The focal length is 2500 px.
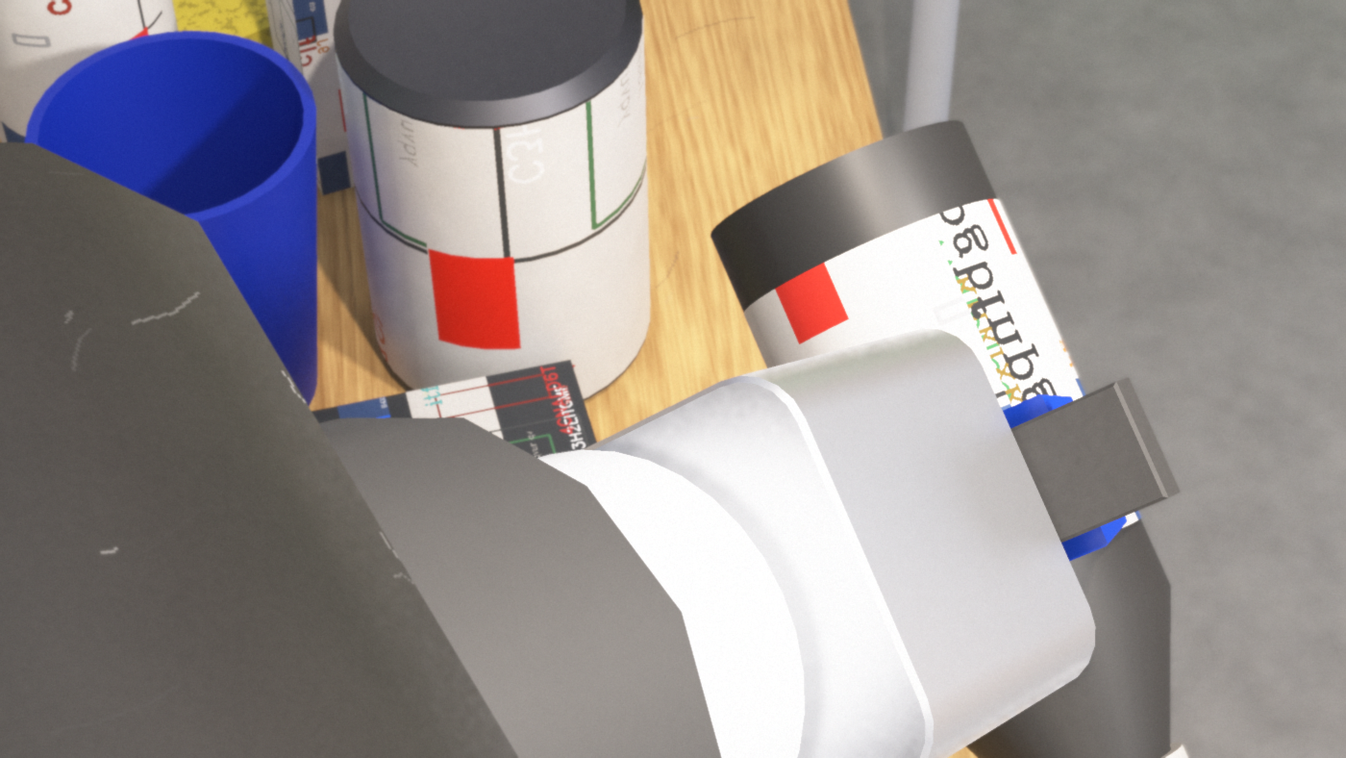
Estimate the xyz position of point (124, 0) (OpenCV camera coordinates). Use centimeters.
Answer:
(-14.1, -9.7, 64.1)

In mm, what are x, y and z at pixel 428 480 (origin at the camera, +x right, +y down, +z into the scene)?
(-26, 11, 265)

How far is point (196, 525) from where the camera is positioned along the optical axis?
0.211m

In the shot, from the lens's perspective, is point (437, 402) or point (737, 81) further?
point (737, 81)

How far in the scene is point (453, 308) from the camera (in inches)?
24.41

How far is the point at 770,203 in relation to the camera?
0.418 metres

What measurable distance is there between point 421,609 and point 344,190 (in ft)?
1.621

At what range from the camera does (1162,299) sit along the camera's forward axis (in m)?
1.724

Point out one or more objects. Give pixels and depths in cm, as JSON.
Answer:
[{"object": "can", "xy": [500, 183], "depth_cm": 58.6}]

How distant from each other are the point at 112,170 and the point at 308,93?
0.062 m

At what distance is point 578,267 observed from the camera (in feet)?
2.020

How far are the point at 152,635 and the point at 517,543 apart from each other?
67mm

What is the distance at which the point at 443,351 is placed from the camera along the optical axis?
0.634m

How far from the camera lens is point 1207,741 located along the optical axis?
4.866 feet

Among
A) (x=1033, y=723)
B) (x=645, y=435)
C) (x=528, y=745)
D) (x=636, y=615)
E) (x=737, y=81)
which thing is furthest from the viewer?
(x=737, y=81)

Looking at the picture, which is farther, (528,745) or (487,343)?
(487,343)

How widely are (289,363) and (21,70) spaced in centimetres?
10.6

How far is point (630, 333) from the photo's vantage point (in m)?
0.652
